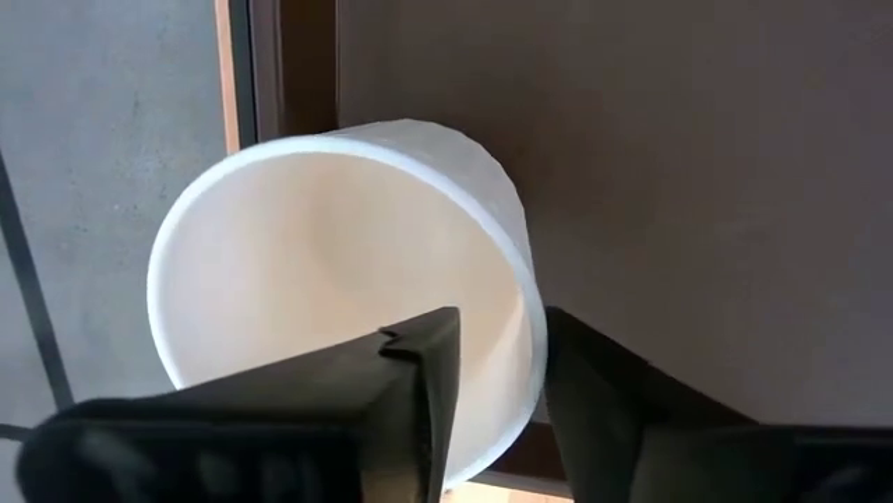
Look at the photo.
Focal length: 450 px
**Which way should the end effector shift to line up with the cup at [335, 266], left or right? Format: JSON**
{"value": "left"}

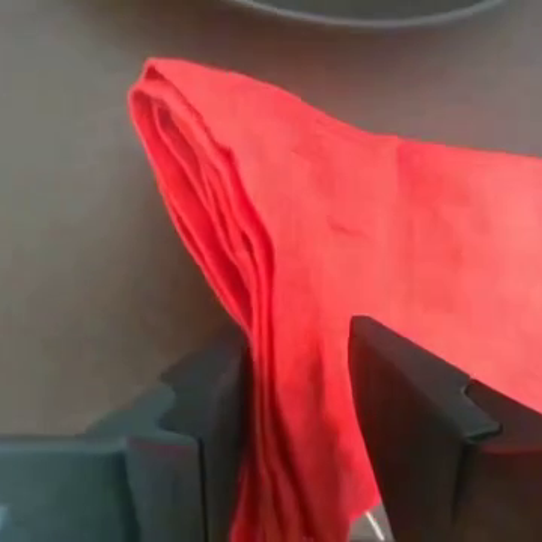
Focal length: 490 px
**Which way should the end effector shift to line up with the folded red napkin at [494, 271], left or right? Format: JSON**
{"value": "right"}

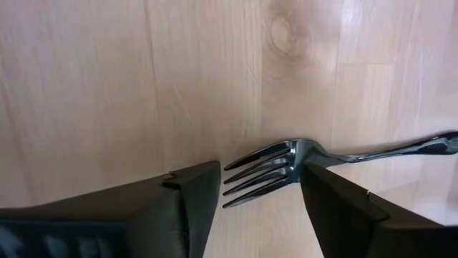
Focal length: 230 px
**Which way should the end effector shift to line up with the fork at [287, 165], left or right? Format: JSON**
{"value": "right"}

